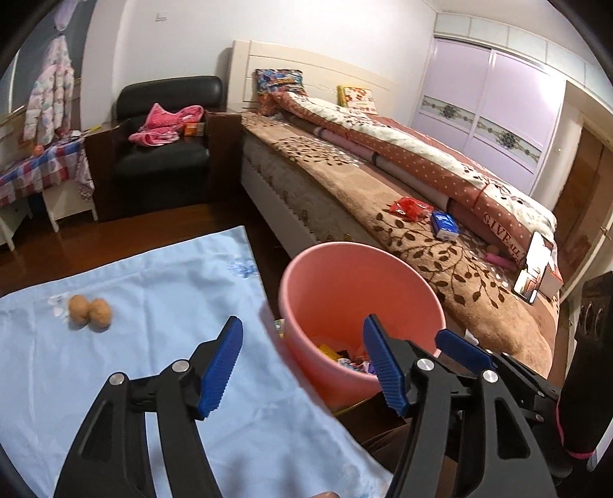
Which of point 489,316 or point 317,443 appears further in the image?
point 489,316

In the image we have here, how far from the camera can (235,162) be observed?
1245mm

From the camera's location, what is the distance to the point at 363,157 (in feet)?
2.730

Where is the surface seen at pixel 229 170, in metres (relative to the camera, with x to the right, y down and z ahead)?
(-0.439, -0.524, 1.261)

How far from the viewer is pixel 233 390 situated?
20.2 centimetres

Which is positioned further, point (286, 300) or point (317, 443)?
point (286, 300)

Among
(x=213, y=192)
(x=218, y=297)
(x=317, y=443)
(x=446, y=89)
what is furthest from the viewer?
(x=446, y=89)

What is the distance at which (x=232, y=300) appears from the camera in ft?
0.917

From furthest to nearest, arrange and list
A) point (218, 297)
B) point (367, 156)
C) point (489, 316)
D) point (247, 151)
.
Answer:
point (247, 151)
point (367, 156)
point (489, 316)
point (218, 297)

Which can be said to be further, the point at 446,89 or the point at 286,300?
the point at 446,89

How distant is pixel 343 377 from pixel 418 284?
204 mm

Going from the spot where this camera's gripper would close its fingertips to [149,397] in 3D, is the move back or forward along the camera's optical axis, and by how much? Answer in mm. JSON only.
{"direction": "back", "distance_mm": 71}

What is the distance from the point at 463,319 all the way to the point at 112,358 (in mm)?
530

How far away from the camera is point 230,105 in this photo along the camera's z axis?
1.450 meters

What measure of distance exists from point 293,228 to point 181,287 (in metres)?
0.636

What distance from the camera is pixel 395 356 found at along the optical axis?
0.271 feet

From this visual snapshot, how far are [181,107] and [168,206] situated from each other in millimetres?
728

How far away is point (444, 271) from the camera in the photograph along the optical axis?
406 mm

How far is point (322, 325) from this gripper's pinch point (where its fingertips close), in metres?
0.313

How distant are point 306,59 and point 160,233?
1730 millimetres

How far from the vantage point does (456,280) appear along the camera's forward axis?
384mm

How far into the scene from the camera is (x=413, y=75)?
196.3cm

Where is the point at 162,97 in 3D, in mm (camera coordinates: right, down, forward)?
(-967, -1103, 1103)

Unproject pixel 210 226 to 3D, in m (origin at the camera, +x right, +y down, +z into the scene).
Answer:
(-0.504, -0.179, 1.184)

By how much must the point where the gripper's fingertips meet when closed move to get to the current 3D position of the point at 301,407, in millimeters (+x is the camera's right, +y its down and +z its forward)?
(-3, 105, 64)

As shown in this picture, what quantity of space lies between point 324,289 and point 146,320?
0.267 meters

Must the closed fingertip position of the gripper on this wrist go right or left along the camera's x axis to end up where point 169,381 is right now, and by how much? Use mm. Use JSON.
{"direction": "left", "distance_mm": 47}
